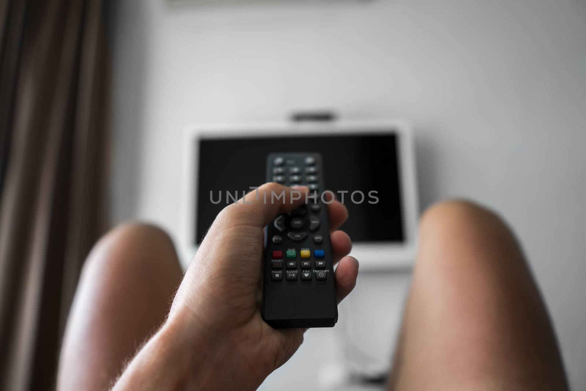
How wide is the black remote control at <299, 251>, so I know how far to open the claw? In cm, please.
I'd say 4.7 centimeters.
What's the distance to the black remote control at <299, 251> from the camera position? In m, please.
Roughly 0.291 meters from the viewpoint.
